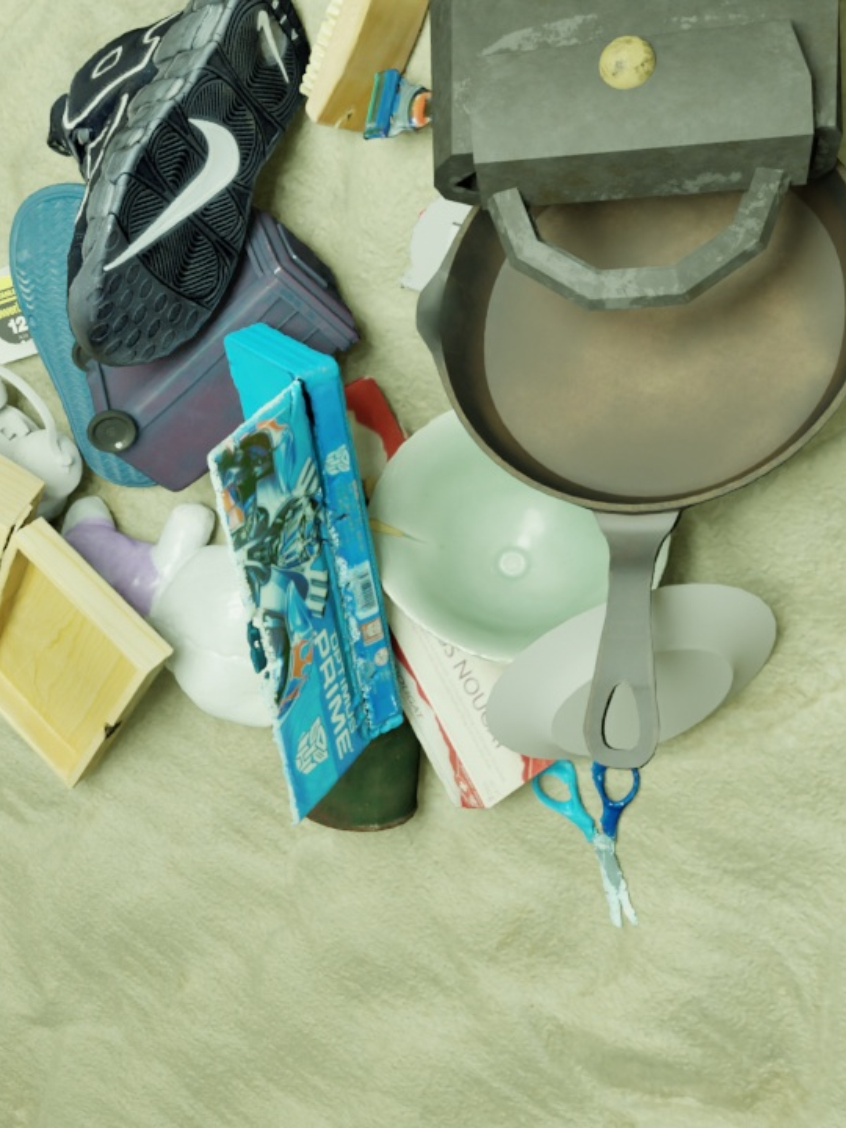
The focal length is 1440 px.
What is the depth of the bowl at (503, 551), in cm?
86.4
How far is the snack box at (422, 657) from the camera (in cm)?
90.0
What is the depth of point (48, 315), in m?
0.92
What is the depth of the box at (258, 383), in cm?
80.9
